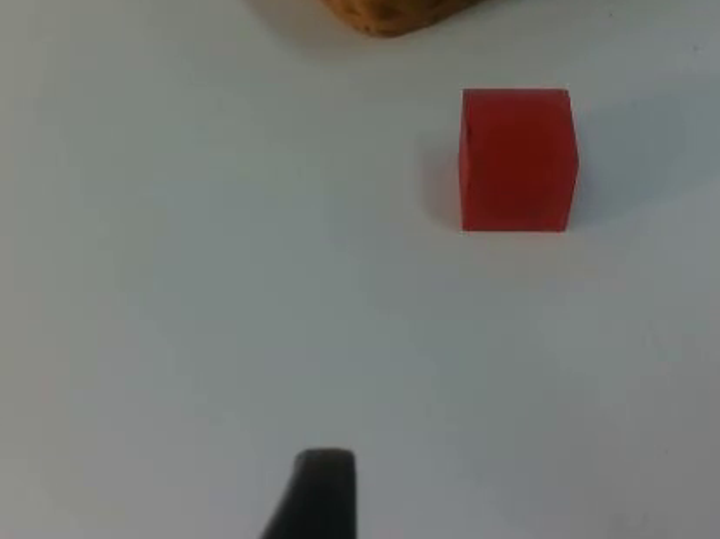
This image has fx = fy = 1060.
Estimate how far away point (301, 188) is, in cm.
53.1
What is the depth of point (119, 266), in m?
0.502
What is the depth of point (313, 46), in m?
0.601
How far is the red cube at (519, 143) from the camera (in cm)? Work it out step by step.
True size ≈ 6.5 cm
Edge pixels: (519, 91), (519, 230)
Size in the image = 230 - 91 = 139 px
Depth = focal length × true size / size in the image = 1060 × 6.5 / 139 = 49.6 cm
